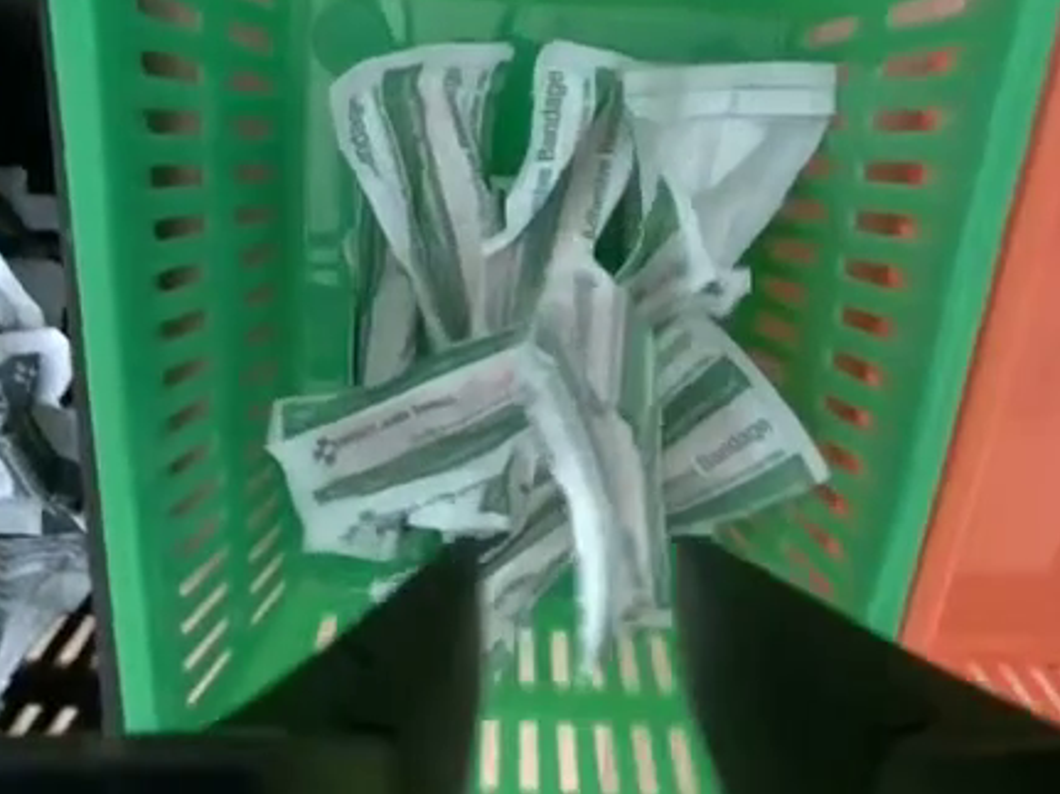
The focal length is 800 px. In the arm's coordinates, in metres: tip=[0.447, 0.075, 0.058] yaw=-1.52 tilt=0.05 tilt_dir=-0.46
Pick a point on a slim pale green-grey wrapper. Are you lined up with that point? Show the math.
Slim pale green-grey wrapper: pixel (574, 468)
Where the gripper would land: (569, 539)
Gap right in the picture ~ 0.001 m
Gap up in the picture ~ 0.010 m
Picture right, in the arm's axes = (cos(yaw), sin(yaw)) = (cos(-1.52), sin(-1.52)) = (0.051, -0.999)
Picture up, in the arm's axes = (-sin(yaw), cos(yaw)) = (0.999, 0.051)
Move = gap right * picture right + gap up * picture up = 0.001 * (0.051, -0.999) + 0.010 * (0.999, 0.051) = (0.010, 0.000) m
Target = tip + move = (0.447, 0.075) + (0.010, 0.000) = (0.457, 0.075) m
Length of the move = sqrt(0.010**2 + 0.000**2) = 0.010 m
Lined up (within 0.02 m)? 0.010 < 0.02, so yes
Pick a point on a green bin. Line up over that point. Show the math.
Green bin: pixel (153, 342)
Where the gripper would land: (569, 539)
Gap right in the picture ~ -0.057 m
Gap up in the picture ~ 0.029 m
Picture right, in the arm's axes = (cos(yaw), sin(yaw)) = (cos(-1.52), sin(-1.52)) = (0.051, -0.999)
Picture up, in the arm's axes = (-sin(yaw), cos(yaw)) = (0.999, 0.051)
Move = gap right * picture right + gap up * picture up = -0.057 * (0.051, -0.999) + 0.029 * (0.999, 0.051) = (0.026, 0.058) m
Target = tip + move = (0.447, 0.075) + (0.026, 0.058) = (0.473, 0.133) m
Length of the move = sqrt(0.026**2 + 0.058**2) = 0.064 m
Lined up already (within 0.02 m)? 0.064 >= 0.02, so no
